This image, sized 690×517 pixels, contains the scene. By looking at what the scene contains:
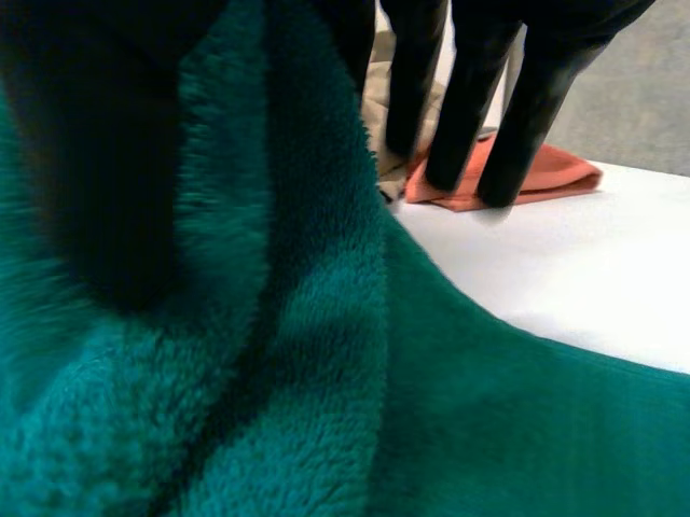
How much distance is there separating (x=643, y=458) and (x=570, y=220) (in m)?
0.249

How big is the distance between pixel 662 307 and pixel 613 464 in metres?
0.118

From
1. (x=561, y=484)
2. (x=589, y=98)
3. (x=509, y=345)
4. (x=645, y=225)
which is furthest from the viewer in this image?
(x=589, y=98)

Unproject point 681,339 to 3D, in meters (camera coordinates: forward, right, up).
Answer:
(0.175, 0.142, -0.035)

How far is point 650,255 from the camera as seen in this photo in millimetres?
263

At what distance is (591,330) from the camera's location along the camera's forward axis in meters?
0.183

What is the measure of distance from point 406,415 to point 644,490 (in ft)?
0.213

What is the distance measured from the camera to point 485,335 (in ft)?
0.565

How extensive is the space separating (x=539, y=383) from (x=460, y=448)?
0.043 meters

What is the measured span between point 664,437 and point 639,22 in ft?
2.121

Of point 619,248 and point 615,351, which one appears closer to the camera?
point 615,351

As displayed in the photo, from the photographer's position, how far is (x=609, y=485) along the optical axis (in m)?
0.112

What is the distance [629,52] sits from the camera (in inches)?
22.86

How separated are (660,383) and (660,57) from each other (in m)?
0.583

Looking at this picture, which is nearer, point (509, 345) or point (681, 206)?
point (509, 345)

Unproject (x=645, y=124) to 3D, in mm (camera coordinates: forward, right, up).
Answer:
(574, 414, 178)

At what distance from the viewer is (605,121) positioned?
627mm

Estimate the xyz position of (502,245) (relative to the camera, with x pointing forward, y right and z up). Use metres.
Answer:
(0.283, 0.108, 0.007)

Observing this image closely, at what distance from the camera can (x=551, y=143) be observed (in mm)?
726

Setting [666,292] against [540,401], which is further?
[666,292]

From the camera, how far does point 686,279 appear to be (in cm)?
23.1

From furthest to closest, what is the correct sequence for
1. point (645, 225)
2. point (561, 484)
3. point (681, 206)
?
point (681, 206) → point (645, 225) → point (561, 484)

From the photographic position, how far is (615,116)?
0.613 meters
